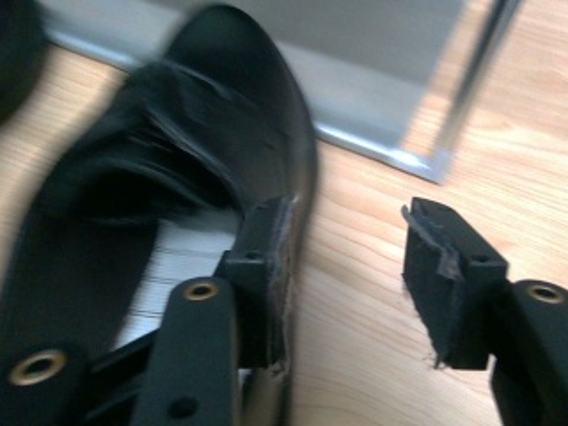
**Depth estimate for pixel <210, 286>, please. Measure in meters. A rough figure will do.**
0.07 meters.

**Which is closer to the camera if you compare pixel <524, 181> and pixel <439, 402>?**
Pixel <439, 402>.

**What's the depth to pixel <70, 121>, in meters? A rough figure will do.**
0.27 meters.

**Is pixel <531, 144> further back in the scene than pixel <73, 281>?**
Yes.

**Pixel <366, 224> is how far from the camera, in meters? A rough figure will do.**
0.22 meters.

